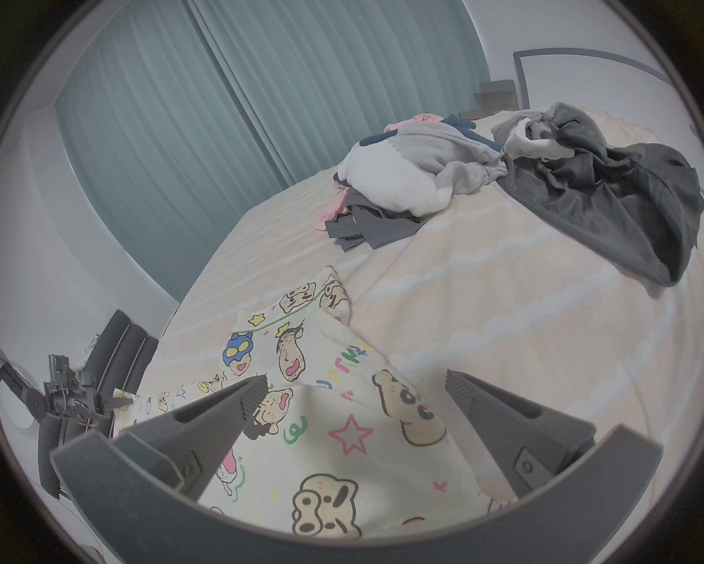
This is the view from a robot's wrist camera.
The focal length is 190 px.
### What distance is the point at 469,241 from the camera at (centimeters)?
18.3 centimeters

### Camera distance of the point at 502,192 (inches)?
8.5 inches

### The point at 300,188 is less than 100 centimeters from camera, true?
yep

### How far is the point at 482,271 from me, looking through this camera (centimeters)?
15.1 centimeters

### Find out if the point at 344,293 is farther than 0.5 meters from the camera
nope

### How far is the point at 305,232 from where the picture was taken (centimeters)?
37.3 centimeters

